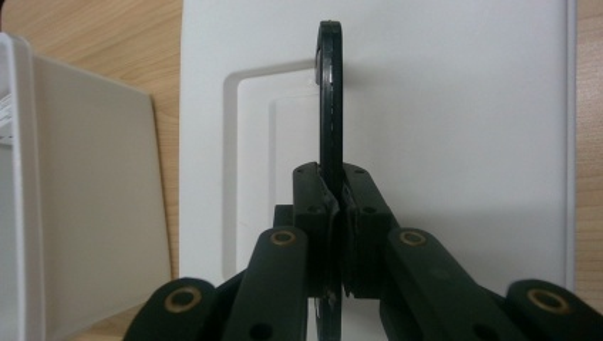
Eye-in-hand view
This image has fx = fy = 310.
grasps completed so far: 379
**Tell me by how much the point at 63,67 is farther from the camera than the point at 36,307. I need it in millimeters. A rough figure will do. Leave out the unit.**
52

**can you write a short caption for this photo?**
a robot gripper holds a thin dark object edge-on above a pale surface.

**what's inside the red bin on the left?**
the bin on the left is actually white, not red, and only a bit of something white shows inside it.

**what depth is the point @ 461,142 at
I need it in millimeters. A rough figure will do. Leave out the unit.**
159

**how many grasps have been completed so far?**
379 grasps have been completed so far.

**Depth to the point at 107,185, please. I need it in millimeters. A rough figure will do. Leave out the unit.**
266

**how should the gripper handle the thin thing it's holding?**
keep a steady, gentle grip on its flat sides and lower it slowly so it doesn't slip or tip.

